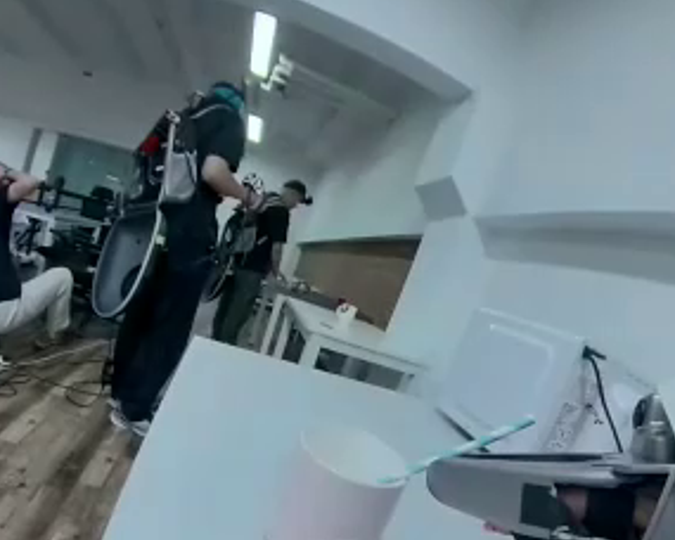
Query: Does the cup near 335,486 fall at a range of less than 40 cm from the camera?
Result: yes
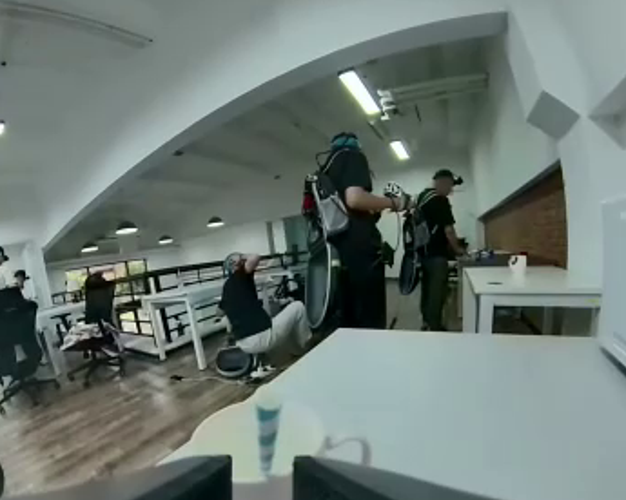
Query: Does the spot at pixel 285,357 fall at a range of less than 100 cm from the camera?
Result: no
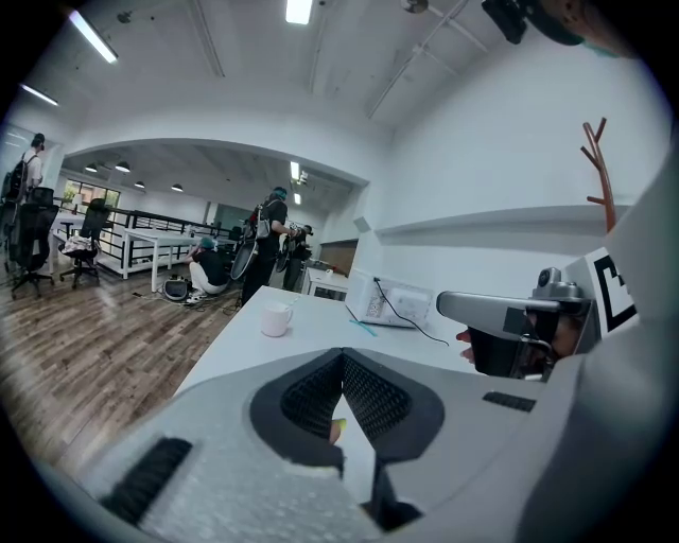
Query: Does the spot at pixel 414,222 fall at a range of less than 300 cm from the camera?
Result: yes
